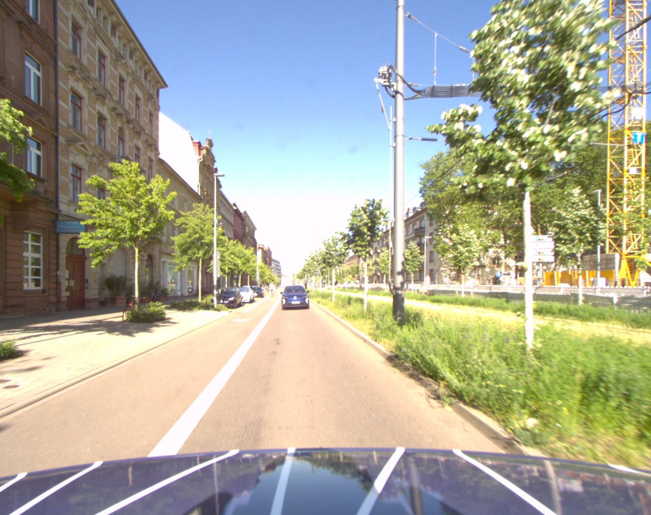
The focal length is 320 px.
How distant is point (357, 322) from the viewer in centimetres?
1282

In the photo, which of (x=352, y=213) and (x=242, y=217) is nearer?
(x=352, y=213)

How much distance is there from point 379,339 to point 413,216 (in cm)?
6171

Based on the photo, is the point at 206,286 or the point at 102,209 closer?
the point at 102,209

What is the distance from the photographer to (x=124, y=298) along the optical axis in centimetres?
1909

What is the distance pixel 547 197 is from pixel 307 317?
3913 cm

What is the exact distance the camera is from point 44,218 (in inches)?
547

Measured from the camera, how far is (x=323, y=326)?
1268 cm

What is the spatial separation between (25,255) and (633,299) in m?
25.7

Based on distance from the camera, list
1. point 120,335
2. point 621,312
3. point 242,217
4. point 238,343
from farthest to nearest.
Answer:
point 242,217 > point 621,312 > point 120,335 > point 238,343

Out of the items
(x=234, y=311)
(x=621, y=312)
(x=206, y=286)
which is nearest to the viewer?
(x=621, y=312)

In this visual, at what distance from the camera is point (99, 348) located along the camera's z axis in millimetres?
7689

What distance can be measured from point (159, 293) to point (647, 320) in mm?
27744

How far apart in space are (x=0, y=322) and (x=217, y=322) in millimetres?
8198

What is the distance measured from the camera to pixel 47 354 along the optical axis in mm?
6858

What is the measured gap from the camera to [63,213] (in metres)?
15.2

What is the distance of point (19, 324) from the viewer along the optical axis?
10.5m

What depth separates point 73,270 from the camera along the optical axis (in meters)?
16.0

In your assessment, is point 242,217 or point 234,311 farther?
point 242,217

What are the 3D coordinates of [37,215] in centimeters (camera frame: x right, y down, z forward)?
(-1311, -195, 1351)

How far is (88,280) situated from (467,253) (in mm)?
25244

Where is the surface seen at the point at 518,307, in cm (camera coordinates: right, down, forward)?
(1011, 272, 1817)

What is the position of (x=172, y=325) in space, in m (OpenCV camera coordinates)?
(-6.45, 2.82, 12.67)
